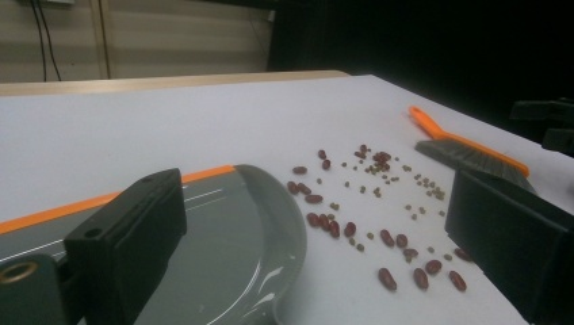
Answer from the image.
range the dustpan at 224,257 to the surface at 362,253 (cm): 10.1
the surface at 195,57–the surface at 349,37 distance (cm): 78.7
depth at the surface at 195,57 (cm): 152.2
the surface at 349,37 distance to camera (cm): 130.5
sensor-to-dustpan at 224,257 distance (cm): 19.0
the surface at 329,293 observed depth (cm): 18.5
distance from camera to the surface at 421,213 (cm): 27.7
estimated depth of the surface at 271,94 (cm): 46.8
